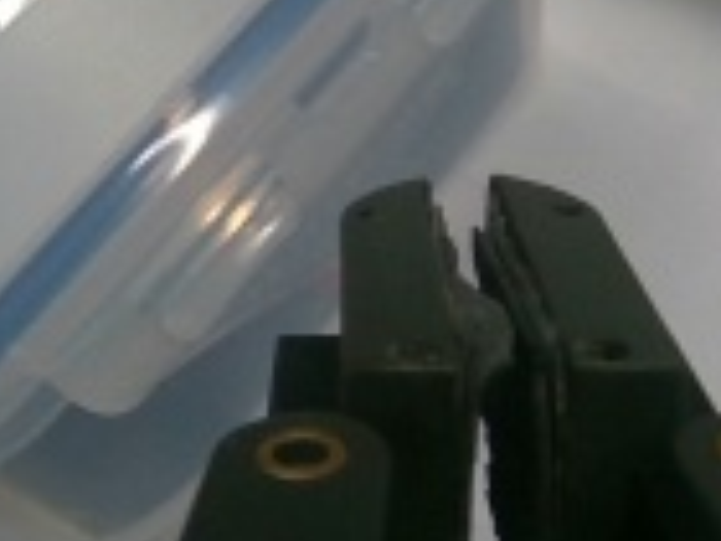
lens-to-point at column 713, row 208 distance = 0.170 m
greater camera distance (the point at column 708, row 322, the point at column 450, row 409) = the point at column 708, row 322
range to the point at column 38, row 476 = 0.168 m
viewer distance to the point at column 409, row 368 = 0.080 m
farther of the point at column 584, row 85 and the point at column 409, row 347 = the point at column 584, row 85
